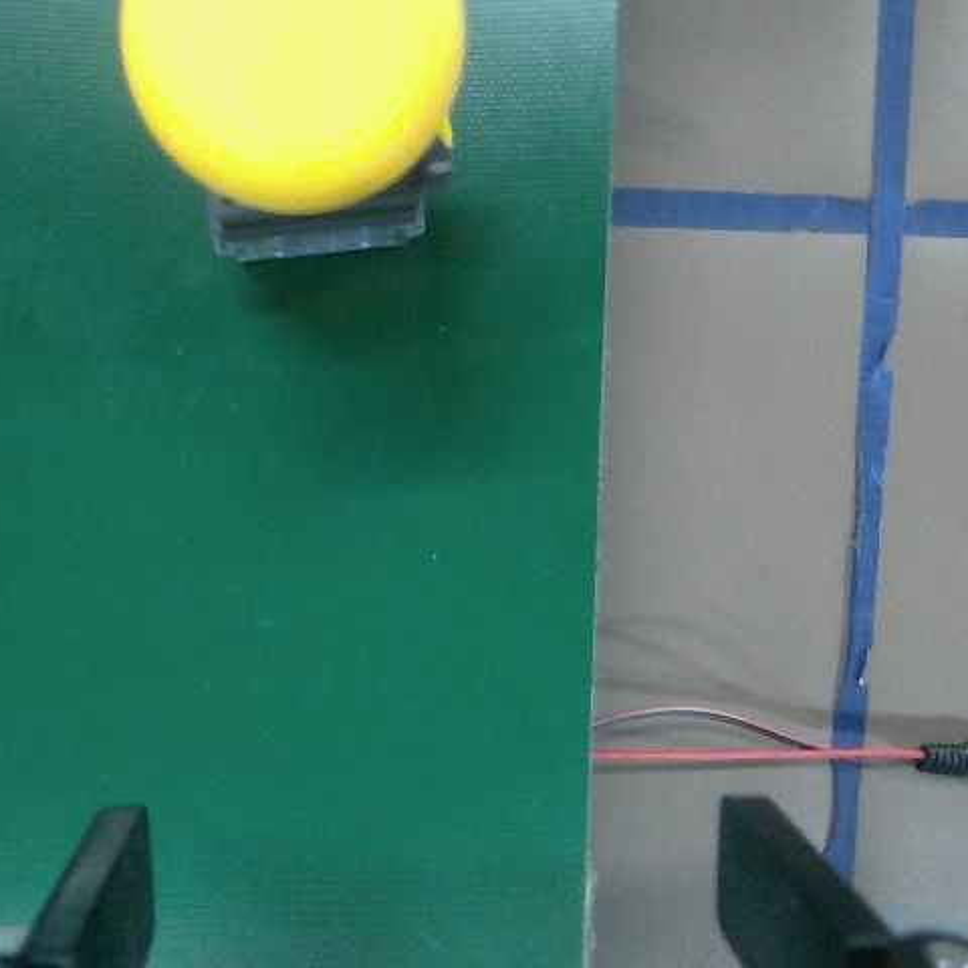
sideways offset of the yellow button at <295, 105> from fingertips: left: 0.019 metres
